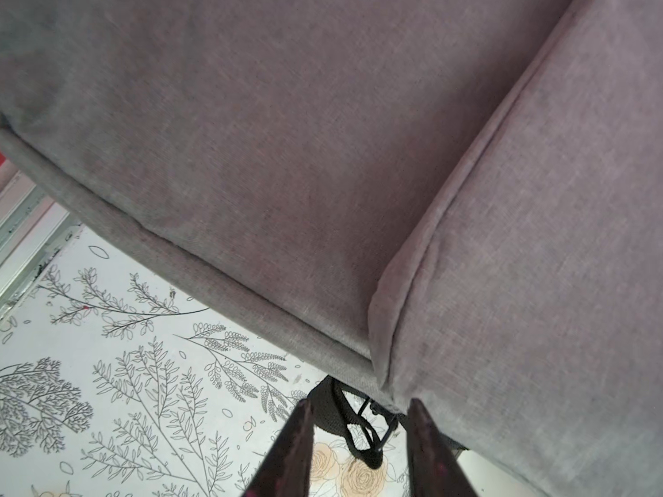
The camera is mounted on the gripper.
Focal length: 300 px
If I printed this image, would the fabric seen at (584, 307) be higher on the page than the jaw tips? yes
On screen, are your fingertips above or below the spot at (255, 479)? above
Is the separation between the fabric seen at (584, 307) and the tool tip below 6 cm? no
